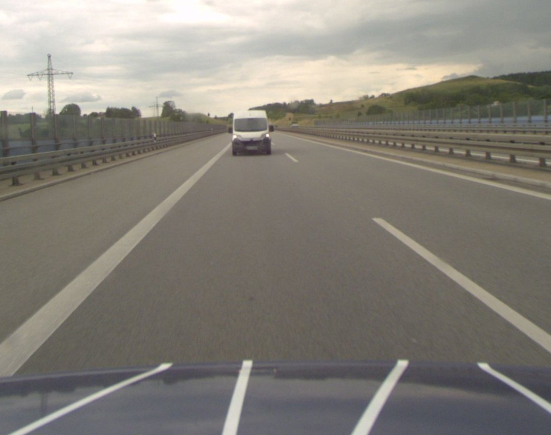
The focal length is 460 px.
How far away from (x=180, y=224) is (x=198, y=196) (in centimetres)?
312

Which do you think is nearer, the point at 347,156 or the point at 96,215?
the point at 96,215

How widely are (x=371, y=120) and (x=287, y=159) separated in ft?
202

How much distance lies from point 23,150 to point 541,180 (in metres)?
15.0

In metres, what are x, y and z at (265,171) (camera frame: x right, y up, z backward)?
(-0.44, 1.68, -16.34)

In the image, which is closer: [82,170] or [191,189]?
[191,189]

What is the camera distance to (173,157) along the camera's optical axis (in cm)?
2479

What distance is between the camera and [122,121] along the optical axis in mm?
27231

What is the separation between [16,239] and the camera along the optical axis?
23.6 feet

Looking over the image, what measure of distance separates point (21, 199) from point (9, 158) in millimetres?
4003

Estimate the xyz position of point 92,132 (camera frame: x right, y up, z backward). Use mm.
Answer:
(-9022, 4122, -21551)

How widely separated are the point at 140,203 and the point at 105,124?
1524cm

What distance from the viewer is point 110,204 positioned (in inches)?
401

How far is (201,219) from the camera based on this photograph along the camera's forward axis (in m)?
8.45

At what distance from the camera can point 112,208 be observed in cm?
964

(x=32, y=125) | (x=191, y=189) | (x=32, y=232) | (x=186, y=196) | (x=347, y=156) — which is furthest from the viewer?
(x=347, y=156)

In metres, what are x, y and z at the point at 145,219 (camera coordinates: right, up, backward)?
(-2.44, -0.01, -8.51)

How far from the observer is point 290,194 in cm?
1087

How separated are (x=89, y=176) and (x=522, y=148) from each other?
44.3ft

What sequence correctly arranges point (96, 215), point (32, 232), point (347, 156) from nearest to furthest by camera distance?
point (32, 232) < point (96, 215) < point (347, 156)

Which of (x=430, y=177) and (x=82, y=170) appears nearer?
(x=430, y=177)

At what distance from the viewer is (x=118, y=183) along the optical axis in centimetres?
1390

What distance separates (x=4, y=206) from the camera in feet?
33.7
